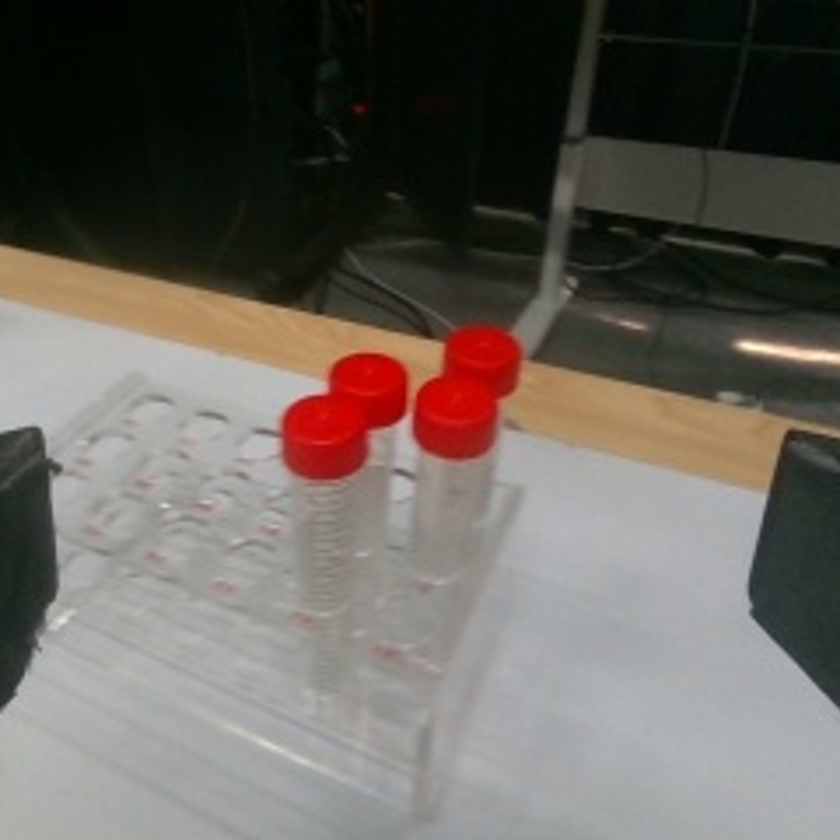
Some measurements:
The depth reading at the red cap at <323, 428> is 174 mm.
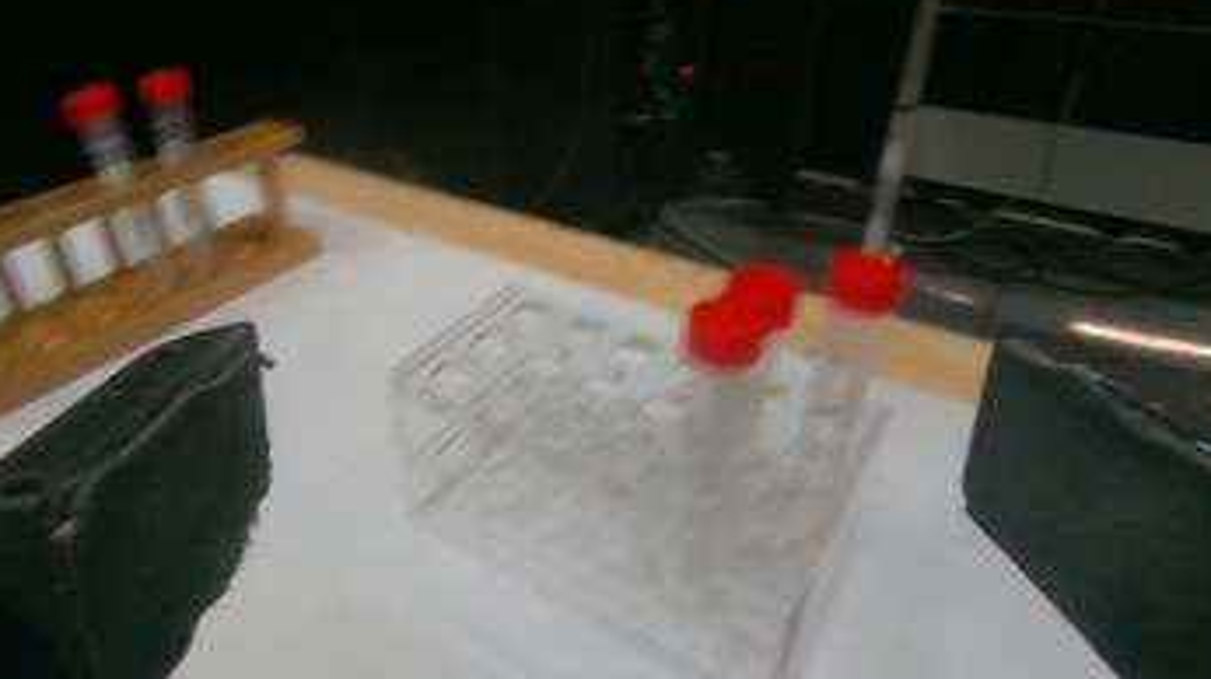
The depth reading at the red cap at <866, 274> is 214 mm.
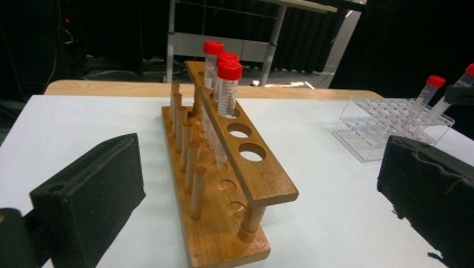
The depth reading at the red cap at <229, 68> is 204 mm.
